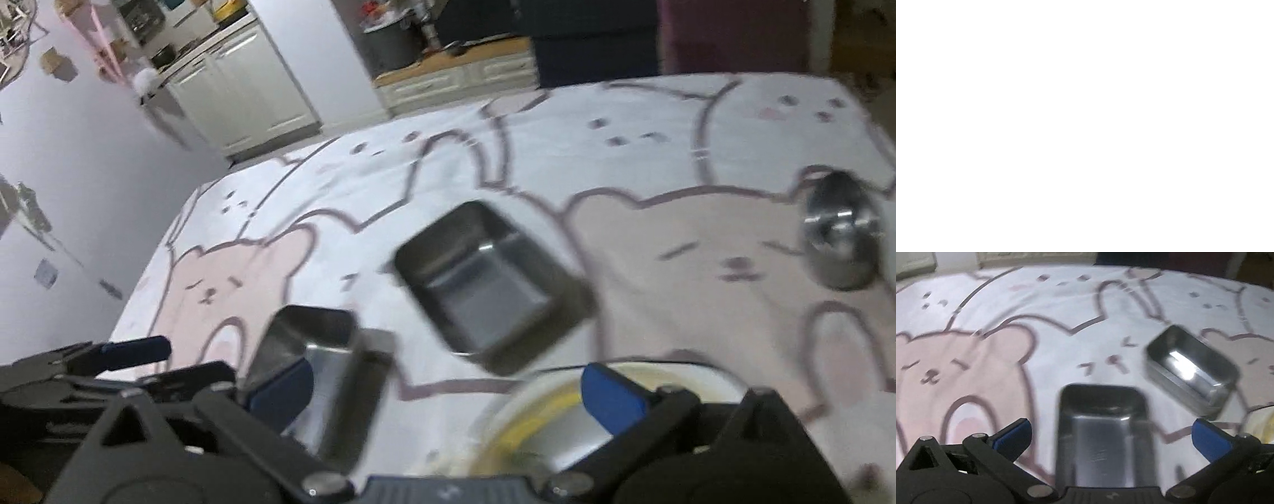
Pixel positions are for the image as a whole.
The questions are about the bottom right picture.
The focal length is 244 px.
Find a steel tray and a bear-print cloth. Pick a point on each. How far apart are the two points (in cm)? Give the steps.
Steel tray: pixel (1103, 432), depth ≈ 29.6 cm
Bear-print cloth: pixel (950, 361), depth ≈ 32.5 cm
Gap across the image ≈ 26.1 cm
Depth gap = 32.5 - 29.6 = 2.9 cm
Distance = √(gap across the image² + depth gap²) = √(26.1² + 2.9²) = 26.3 cm
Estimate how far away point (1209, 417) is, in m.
0.32
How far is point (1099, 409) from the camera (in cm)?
30.7
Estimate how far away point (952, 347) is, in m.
0.34
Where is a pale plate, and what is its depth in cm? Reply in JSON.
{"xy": [1266, 419], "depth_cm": 26.4}
